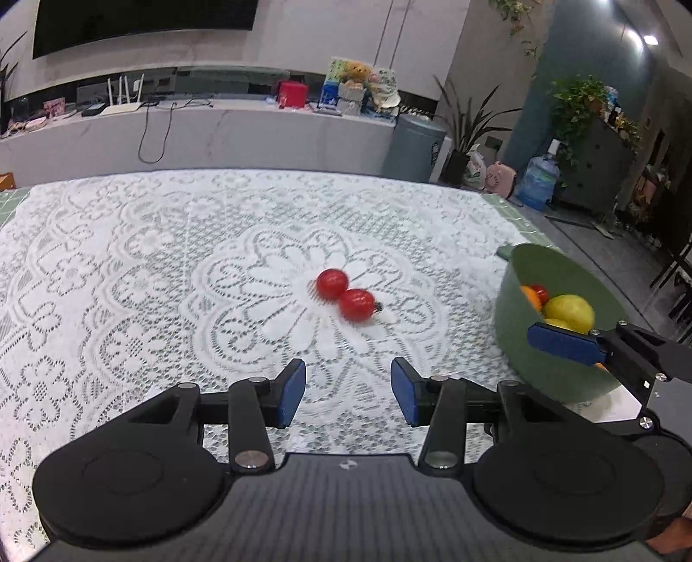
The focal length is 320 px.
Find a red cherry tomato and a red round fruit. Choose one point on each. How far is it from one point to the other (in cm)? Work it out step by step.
Red cherry tomato: at (332, 282), depth ≈ 29.5 cm
Red round fruit: at (357, 303), depth ≈ 28.1 cm
Offset across the image ≈ 2.9 cm
Depth offset = 29.5 - 28.1 = 1.4 cm
Total distance = √(offset across the image² + depth offset²) = √(2.9² + 1.4²) = 3.2 cm
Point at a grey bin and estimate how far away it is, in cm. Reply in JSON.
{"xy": [414, 149], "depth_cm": 143.7}
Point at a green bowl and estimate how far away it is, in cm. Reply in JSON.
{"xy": [563, 379], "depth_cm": 22.5}
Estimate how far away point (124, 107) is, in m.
1.072
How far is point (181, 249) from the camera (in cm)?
31.4
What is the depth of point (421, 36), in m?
1.427
